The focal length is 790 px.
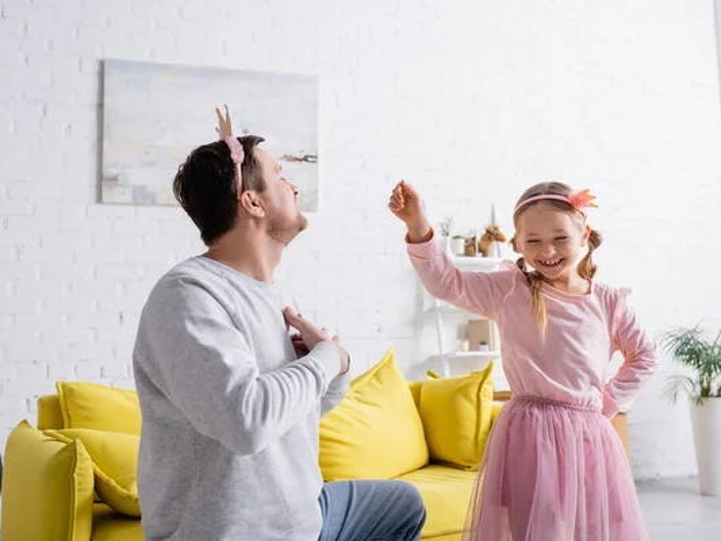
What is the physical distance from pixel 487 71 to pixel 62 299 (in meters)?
2.85

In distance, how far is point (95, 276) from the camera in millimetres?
4100

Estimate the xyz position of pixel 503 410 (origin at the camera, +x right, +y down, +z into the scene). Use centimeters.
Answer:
(36, 36, 199)

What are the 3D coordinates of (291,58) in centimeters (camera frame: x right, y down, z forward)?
(-40, -122, 454)

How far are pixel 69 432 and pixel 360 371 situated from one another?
2.35 m

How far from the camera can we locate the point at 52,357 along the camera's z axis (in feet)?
13.1

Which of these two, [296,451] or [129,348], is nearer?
[296,451]

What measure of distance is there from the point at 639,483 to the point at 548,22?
3.00 m

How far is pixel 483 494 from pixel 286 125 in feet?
9.80

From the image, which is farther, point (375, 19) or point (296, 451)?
point (375, 19)

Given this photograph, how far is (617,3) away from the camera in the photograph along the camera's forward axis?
525 centimetres

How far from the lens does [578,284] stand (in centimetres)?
210

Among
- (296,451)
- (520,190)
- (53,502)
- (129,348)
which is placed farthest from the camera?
(520,190)

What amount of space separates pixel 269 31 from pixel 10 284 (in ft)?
6.47

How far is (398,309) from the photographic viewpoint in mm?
4594

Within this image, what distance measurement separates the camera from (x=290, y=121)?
4.47 meters

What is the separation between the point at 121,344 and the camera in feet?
13.5

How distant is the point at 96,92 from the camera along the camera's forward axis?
4.21 meters

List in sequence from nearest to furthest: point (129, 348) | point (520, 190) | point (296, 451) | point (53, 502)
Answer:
point (296, 451) < point (53, 502) < point (129, 348) < point (520, 190)

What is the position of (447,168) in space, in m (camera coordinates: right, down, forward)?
(0.53, -0.62, 4.77)

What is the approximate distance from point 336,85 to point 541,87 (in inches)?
54.1

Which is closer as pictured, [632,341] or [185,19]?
[632,341]

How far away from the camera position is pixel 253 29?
4484 mm
